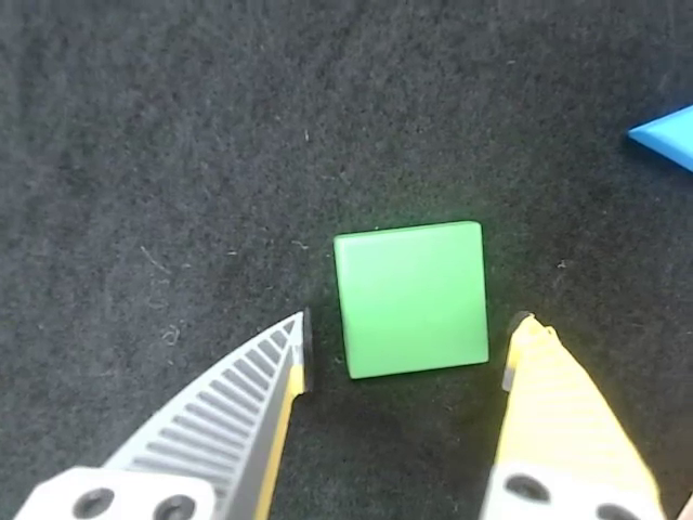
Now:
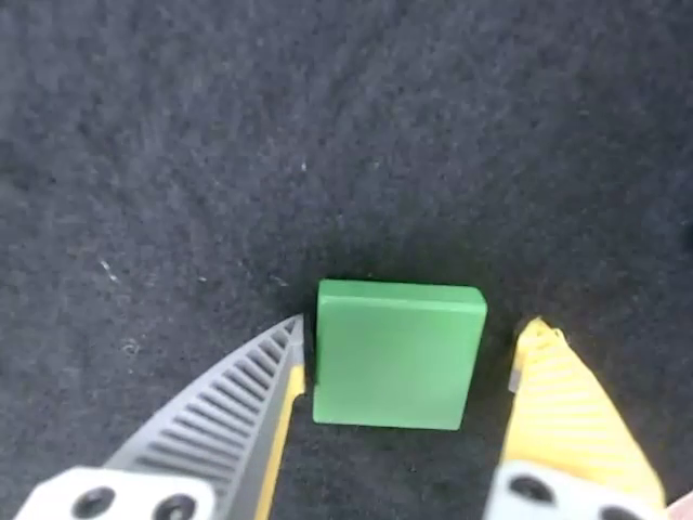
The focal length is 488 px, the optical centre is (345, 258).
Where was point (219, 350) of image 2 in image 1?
[251, 326]
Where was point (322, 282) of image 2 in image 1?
[336, 236]
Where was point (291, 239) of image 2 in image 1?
[305, 203]
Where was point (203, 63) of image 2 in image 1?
[219, 67]
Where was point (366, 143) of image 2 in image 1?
[353, 110]
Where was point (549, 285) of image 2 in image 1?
[532, 210]
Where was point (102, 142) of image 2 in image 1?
[143, 142]
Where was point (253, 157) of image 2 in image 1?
[266, 135]
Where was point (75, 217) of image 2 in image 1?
[120, 212]
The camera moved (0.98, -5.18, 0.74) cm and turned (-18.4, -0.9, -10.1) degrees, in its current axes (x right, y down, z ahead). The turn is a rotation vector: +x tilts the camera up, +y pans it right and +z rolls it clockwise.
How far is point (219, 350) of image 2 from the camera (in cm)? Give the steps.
Match in image 1: (251, 326)
Lens distortion: small
Without the rotation = (251, 326) rotated by (18.4, 0.9, 10.1) degrees = (261, 151)
Shift in y = 151 - 350 = -199 px
Pixels from centre = 151 - 258 = -107 px
Depth = (focal length * move down - pixels from centre * move ahead) / shift = (488 * (-5.18) - (-107) * 0.74) / (-199) = (-2527.84 - (-79.18)) / (-199) = -2448.66 / (-199) = 12.3 cm
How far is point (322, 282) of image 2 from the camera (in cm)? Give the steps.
Match in image 1: (336, 236)
Lens distortion: small
Without the rotation = (336, 236) rotated by (18.4, 0.9, 10.1) degrees = (362, 71)
Shift in y = 71 - 282 = -211 px
Pixels from centre = 71 - 258 = -187 px
Depth = (focal length * move down - pixels from centre * move ahead) / shift = (488 * (-5.18) - (-187) * 0.74) / (-211) = (-2527.84 - (-138.38)) / (-211) = -2389.46 / (-211) = 11.3 cm
